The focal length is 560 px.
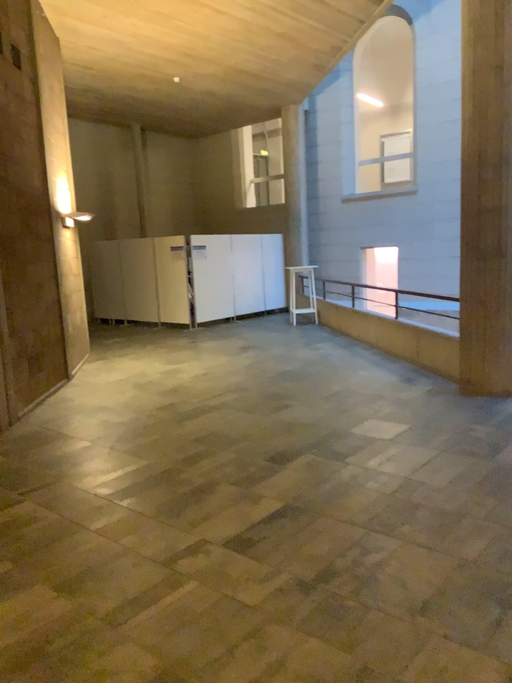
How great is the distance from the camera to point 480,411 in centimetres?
493

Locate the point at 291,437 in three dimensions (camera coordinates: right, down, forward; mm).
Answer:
(289, 837, 4543)

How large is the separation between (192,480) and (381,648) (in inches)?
74.9

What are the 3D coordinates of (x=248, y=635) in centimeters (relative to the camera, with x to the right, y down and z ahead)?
(-3, 120, 224)

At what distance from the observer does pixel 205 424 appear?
4.94m

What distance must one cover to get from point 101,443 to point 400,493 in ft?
7.97

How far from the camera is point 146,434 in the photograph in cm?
474

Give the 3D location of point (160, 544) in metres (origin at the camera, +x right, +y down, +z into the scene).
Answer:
(-0.50, 1.11, 2.97)

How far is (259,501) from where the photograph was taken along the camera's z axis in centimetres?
344

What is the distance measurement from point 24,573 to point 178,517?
0.86 meters

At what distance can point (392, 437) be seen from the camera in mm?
4426

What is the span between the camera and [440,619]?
2287mm

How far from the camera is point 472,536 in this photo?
289cm

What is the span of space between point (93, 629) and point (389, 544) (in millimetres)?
1466

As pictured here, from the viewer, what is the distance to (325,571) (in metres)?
2.65

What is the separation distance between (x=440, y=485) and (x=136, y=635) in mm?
2073

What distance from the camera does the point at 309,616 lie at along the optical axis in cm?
233
